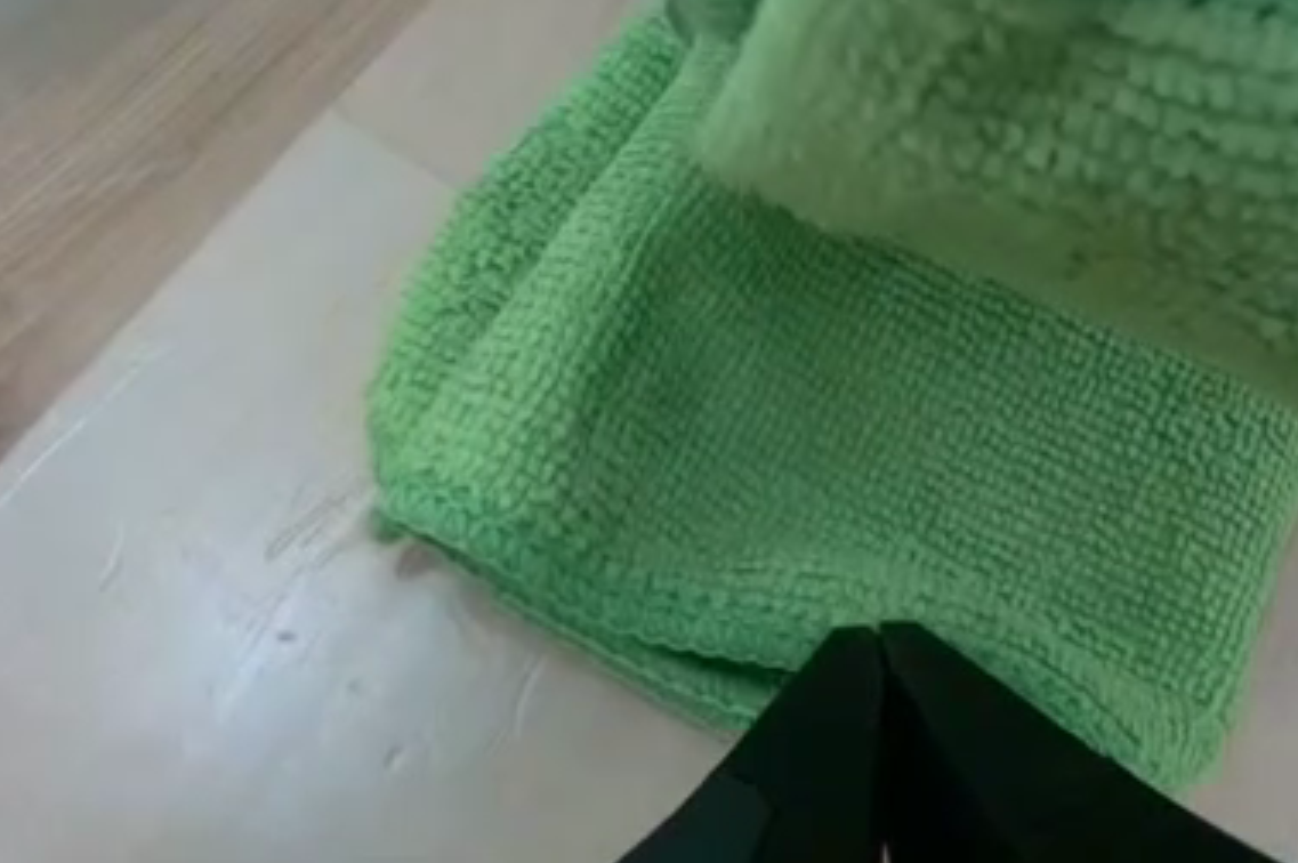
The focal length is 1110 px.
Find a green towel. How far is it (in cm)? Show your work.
Position in the image: (738, 433)
Endpoints: (452, 222), (1231, 708)
Span in pixels = √((1231 − 452)² + (708 − 222)²) = 918 px
Real span ≈ 10.3 cm
Depth = focal length × real span ÷ span in pixels = 1110 × 10.3 ÷ 918 = 12.5 cm
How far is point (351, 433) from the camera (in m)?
0.126
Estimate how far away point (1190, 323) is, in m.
0.076
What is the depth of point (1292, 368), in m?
0.076
